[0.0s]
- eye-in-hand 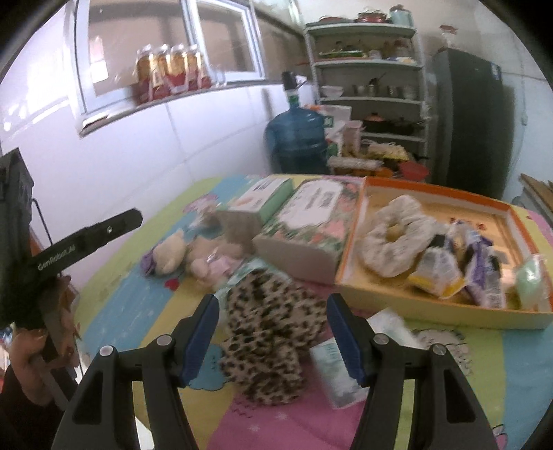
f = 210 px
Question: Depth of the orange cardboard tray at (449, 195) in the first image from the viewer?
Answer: 251 mm

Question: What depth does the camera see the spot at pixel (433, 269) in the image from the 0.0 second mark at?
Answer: 158 mm

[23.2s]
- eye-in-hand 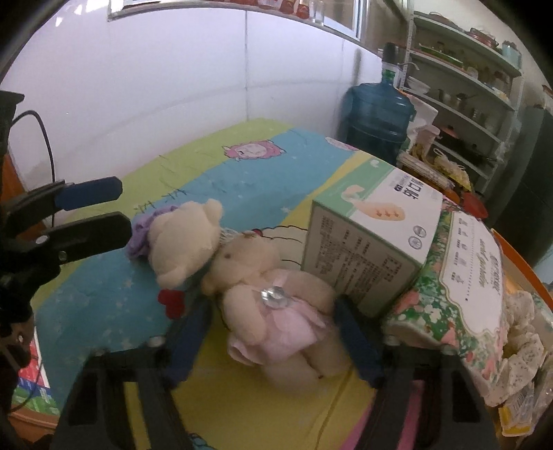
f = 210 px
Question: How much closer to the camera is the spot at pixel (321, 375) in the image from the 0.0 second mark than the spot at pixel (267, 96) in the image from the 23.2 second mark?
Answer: 284 mm

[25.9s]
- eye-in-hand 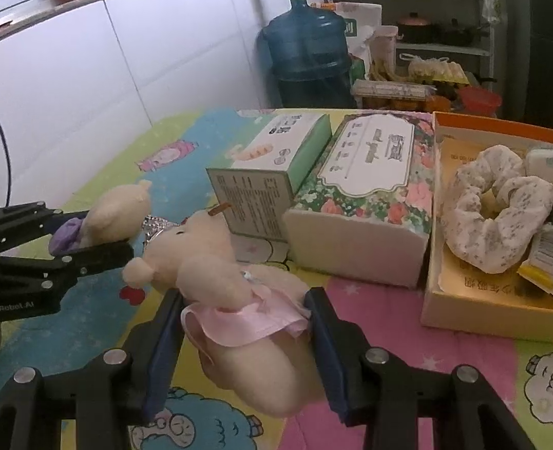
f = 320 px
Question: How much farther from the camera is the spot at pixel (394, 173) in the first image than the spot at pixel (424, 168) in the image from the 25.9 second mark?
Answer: 821 mm

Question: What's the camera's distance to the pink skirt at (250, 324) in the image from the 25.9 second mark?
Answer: 100 mm

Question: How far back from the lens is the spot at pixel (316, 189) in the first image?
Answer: 251 mm

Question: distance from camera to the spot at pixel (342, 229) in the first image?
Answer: 197 mm

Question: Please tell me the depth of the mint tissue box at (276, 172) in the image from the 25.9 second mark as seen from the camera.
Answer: 194 mm

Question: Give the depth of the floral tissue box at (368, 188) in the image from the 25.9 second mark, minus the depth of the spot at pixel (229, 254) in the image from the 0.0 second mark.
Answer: -67 mm

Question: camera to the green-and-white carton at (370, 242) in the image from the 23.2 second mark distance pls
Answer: 93 mm

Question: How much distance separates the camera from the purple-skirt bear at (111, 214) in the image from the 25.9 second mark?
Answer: 174 mm

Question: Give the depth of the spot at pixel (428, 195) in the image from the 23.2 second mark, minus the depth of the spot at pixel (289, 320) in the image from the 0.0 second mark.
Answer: -44 mm

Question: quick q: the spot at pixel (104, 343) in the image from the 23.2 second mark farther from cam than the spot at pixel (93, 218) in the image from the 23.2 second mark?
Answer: Yes

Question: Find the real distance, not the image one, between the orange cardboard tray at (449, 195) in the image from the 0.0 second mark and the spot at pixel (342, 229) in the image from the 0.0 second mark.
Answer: 234 mm

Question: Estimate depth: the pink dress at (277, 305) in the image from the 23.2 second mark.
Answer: 105 mm

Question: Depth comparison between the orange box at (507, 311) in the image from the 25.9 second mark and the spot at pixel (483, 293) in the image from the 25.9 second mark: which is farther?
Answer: The spot at pixel (483, 293) in the image from the 25.9 second mark

